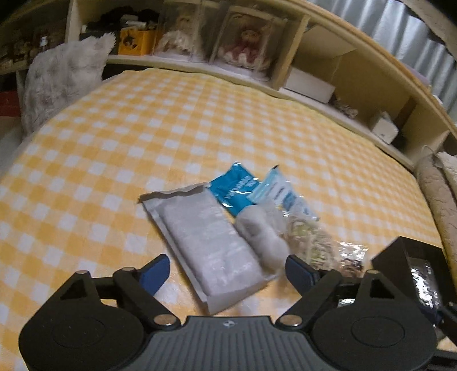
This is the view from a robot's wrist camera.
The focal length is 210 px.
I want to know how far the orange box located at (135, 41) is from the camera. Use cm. Seen from the camera, the orange box located at (135, 41) lies at a depth of 46.0 centimeters.
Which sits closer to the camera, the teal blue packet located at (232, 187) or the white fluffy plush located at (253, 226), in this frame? The teal blue packet located at (232, 187) and the white fluffy plush located at (253, 226) differ in depth, and the closer of them is the white fluffy plush.
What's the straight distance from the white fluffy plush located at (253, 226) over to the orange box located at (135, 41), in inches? distance from the white fluffy plush located at (253, 226) to the orange box located at (135, 41) is roughly 26.3 inches
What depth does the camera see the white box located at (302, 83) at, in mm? In this image, the depth of the white box located at (302, 83) is roughly 558 millimeters.
